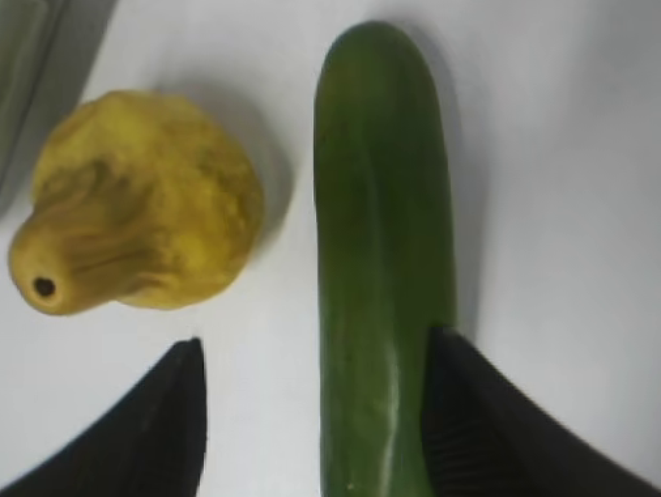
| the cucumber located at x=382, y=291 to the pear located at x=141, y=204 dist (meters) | 0.07 |
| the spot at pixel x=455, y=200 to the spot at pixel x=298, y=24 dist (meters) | 0.08 |
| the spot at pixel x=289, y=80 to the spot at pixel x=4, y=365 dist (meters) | 0.17 |
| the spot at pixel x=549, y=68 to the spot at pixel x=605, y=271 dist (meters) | 0.07 |
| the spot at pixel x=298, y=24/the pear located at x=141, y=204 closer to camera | pear located at x=141, y=204 |
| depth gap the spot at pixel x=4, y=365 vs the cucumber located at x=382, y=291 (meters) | 0.08 |
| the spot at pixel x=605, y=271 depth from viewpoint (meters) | 0.20 |
